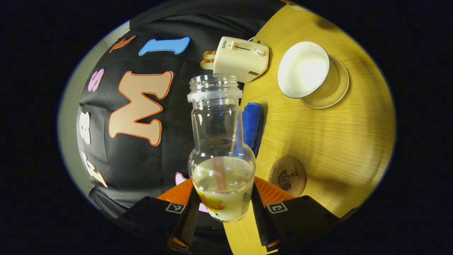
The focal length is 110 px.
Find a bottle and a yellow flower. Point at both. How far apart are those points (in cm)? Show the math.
Bottle: at (222, 163), depth ≈ 8.0 cm
Yellow flower: at (211, 202), depth ≈ 8.6 cm
Gap in the image plane ≈ 5.1 cm
Depth gap = 8.6 - 8.0 = 0.6 cm
Distance = √(gap in the image plane² + depth gap²) = √(5.1² + 0.6²) = 5.1 cm
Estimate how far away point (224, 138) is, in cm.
8.0
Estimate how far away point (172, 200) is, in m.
0.073
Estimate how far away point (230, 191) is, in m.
0.081
